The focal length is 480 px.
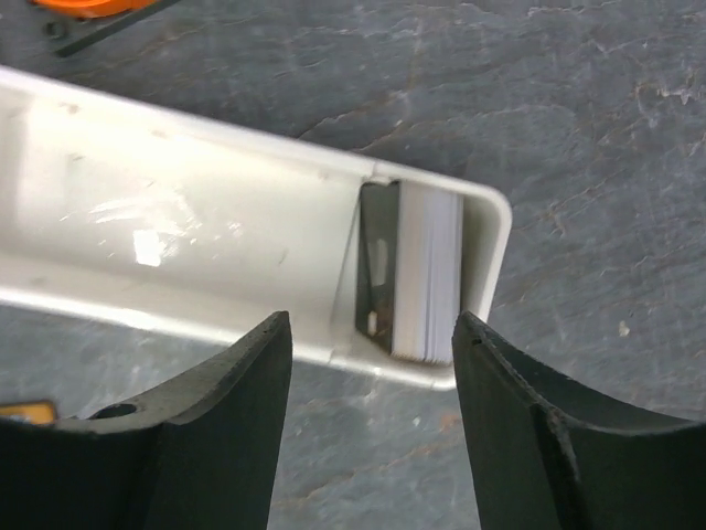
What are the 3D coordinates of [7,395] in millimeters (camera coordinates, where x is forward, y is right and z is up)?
(280, -197, -75)

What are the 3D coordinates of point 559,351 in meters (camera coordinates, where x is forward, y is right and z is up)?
(0.295, 0.131, -0.055)

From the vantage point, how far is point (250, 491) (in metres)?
0.101

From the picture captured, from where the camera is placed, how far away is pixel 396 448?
0.969ft

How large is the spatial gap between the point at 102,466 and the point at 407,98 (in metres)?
0.259

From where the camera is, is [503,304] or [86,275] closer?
[86,275]

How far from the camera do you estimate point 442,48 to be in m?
0.272

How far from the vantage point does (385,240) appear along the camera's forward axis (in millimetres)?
240

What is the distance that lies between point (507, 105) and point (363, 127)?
87 mm

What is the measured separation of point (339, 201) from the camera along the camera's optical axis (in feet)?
0.896

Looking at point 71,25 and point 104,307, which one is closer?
point 104,307

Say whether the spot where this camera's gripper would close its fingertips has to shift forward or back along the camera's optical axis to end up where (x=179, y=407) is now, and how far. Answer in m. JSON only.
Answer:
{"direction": "back", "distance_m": 0.071}

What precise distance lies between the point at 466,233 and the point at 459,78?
10.0 centimetres

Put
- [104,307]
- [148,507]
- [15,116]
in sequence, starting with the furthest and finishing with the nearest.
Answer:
[15,116] > [104,307] > [148,507]

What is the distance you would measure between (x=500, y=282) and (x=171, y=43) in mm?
232

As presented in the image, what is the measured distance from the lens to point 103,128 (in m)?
0.262

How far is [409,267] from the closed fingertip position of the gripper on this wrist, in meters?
0.083

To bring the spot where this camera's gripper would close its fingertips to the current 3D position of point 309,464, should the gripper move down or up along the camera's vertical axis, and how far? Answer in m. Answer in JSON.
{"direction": "down", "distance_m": 0.105}

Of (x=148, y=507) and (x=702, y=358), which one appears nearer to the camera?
(x=148, y=507)

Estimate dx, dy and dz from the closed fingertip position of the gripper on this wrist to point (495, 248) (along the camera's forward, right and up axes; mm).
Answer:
(79, 64, 25)

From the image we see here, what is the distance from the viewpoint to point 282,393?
13.4 cm

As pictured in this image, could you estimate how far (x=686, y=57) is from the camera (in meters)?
0.281

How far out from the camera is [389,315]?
0.770ft

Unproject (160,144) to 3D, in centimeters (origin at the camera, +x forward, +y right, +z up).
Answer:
(26.4, -10.4, 6.6)

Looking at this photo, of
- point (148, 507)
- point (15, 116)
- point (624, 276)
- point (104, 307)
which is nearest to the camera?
point (148, 507)

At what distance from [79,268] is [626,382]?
338 mm

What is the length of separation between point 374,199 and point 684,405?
0.251 meters
